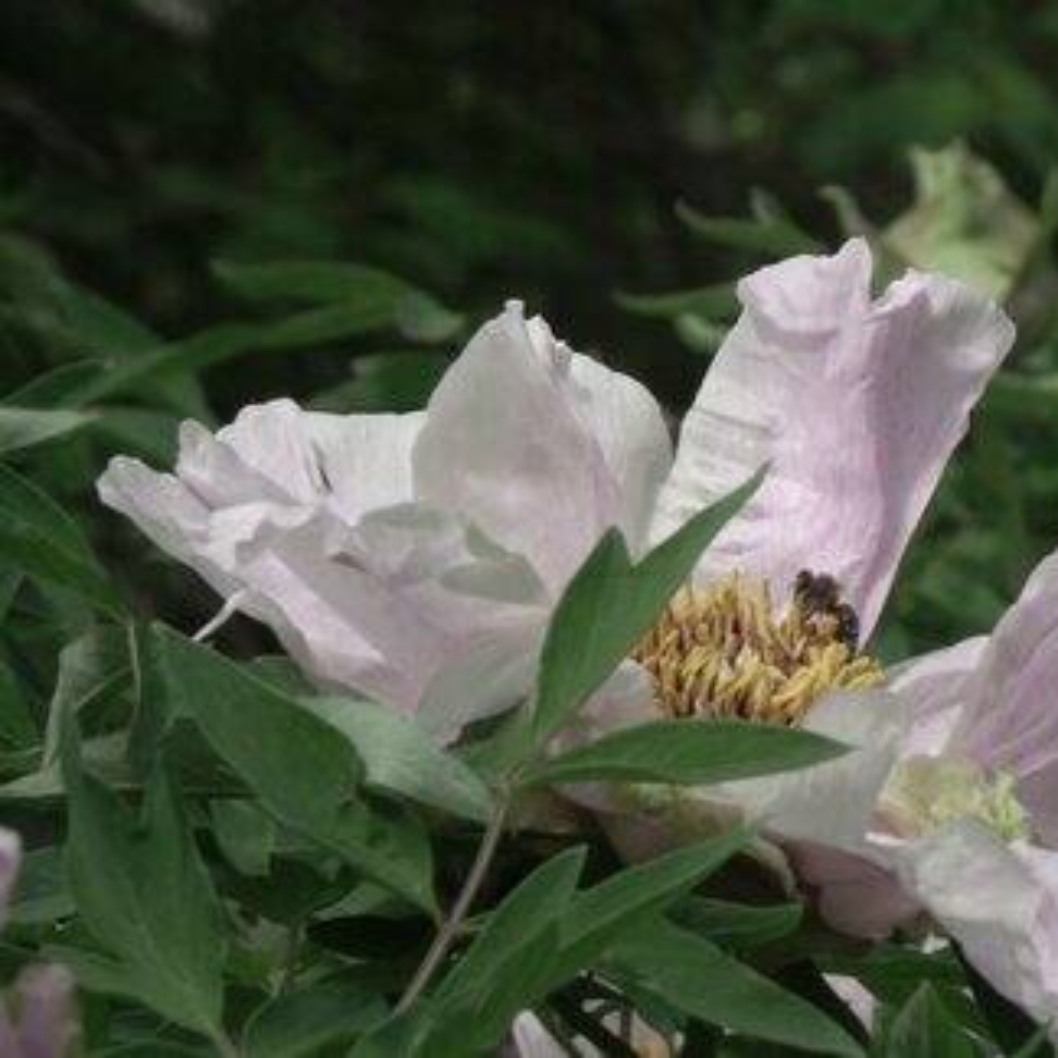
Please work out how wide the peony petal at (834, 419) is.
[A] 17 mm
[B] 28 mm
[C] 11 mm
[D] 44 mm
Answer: D
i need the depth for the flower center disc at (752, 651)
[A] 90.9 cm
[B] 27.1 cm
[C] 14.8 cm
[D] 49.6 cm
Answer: A
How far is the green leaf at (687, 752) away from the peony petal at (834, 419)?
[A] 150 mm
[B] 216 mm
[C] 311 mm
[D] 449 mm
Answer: A
